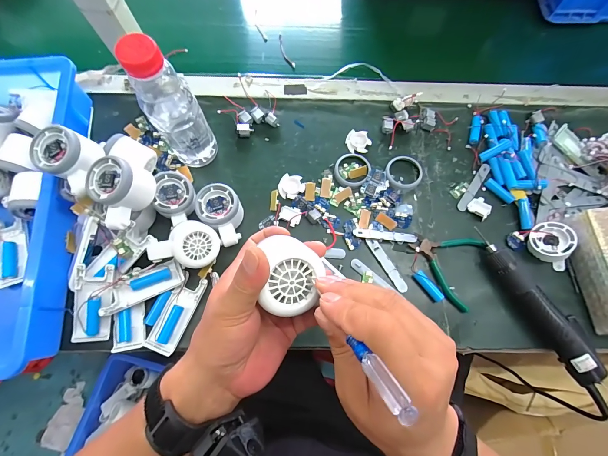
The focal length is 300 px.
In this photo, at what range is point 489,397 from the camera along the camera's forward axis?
2.245 feet

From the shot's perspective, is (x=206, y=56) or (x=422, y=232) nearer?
(x=422, y=232)

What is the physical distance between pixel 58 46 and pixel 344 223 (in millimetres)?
799

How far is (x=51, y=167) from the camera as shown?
1.181ft

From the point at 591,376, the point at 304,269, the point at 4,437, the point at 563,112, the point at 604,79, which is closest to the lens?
the point at 304,269

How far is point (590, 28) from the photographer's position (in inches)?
22.49

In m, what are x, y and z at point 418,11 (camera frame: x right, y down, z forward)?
(0.250, -0.474, 0.647)

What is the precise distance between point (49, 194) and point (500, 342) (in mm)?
634

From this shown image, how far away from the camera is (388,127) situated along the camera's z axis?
0.490m

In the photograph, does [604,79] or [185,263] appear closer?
[185,263]

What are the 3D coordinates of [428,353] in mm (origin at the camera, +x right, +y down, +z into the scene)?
(74, 75, 174)

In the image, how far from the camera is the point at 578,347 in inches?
14.28

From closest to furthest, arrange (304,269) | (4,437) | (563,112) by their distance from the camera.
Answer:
(304,269) < (563,112) < (4,437)

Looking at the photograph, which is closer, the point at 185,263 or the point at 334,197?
the point at 185,263

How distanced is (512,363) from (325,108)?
725mm

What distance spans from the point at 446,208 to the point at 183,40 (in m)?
0.582

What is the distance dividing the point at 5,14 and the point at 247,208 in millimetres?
666

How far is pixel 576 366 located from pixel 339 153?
43.3 centimetres

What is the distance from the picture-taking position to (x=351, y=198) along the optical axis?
46.5cm

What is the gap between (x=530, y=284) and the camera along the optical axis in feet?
1.270

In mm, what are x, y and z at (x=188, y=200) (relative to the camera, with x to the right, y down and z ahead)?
(-159, -38, 418)

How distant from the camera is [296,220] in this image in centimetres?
45.0

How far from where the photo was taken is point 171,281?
0.412m
